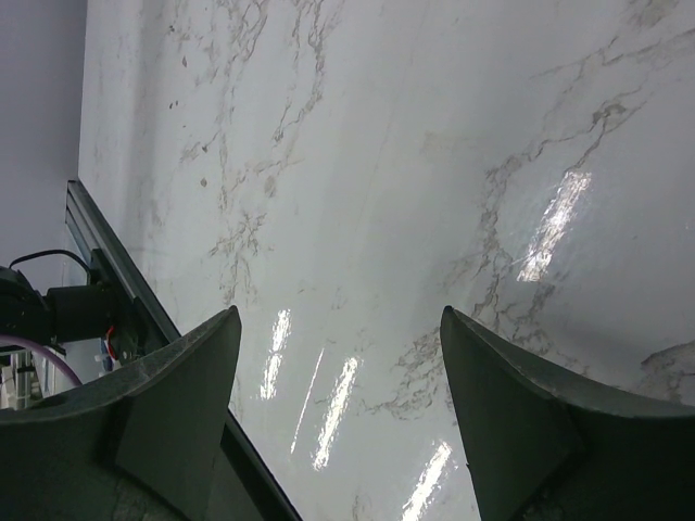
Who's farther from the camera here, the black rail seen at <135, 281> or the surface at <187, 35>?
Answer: I'd go with the black rail seen at <135, 281>.
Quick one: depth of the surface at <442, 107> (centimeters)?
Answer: The depth is 16.7cm.
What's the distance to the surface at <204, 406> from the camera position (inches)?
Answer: That's 4.4in.
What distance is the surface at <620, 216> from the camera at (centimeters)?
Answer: It's about 12.4cm away.
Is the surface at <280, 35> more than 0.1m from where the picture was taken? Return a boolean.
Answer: True
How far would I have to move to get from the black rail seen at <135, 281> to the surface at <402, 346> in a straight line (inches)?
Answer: 14.8in or so.
